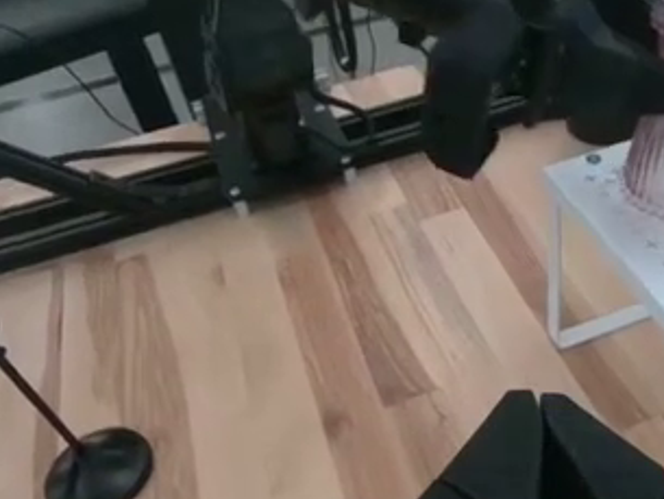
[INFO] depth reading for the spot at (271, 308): 60.2 cm
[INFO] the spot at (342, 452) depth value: 47.7 cm
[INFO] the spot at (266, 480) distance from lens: 47.4 cm
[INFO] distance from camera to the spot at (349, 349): 54.8 cm
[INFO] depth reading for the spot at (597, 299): 52.8 cm
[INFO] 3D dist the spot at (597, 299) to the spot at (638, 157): 22.5 cm
